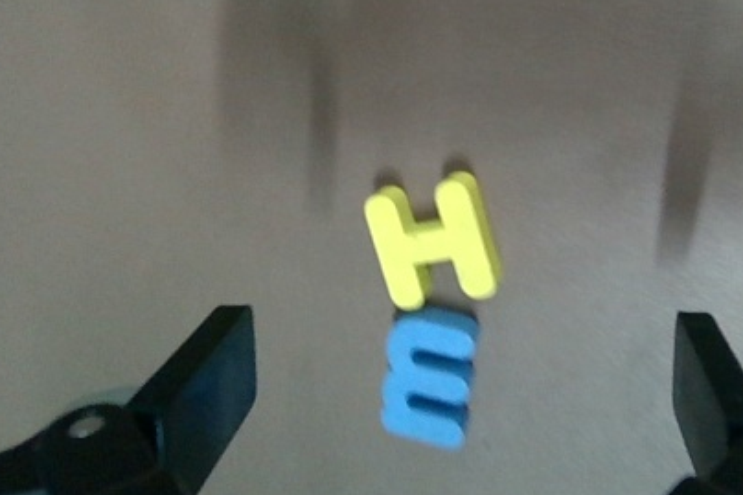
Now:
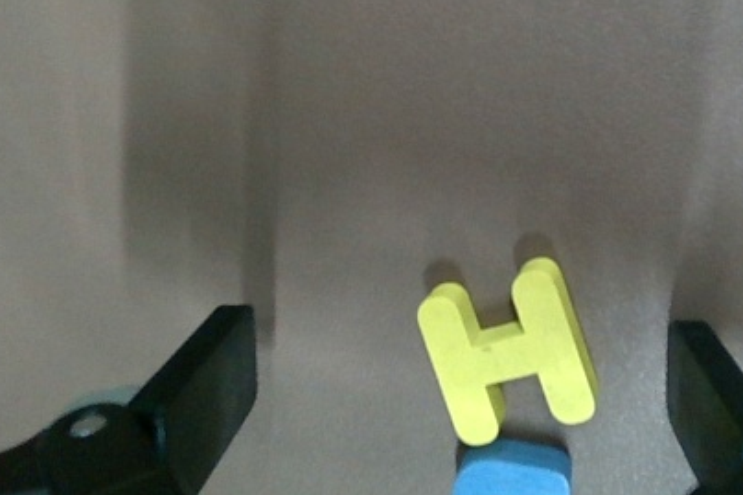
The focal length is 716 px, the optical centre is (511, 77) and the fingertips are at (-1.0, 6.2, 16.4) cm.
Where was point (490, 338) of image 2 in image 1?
[419, 229]
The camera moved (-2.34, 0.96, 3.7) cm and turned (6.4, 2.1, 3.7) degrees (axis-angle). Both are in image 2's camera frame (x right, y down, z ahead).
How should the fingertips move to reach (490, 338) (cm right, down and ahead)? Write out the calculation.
Same point in image 1: (419, 229)
Lens distortion: small
Corrected for the turn = (419, 229) rotated by (-6.4, -2.1, -3.7) degrees = (402, 323)
Disparity in x = 402 - 490 = -88 px
Pixels from centre = 402 - 511 = -109 px
Depth = (focal length × move right - pixels from centre × move ahead) / disparity = (716 × (-2.34) - (-109) × 3.7) / (-88) = (-1675.44 - (-403.3)) / (-88) = -1272.14 / (-88) = 14.5 cm
Right of the camera = (x - centre x) × depth / focal length = (490 - 511) × 14.5 / 716 = -0.4 cm
Down from the camera = (y - centre y) × depth / focal length = (338 - 77) × 14.5 / 716 = 5.3 cm
From the fingertips = (right, down, depth) - fingertips = (-0.4, 5.3, 14.5) - (-1.0, 6.2, 16.4) = (0.6, -0.9, -1.9) cm
Would closing now pinch that exact spot? maybe
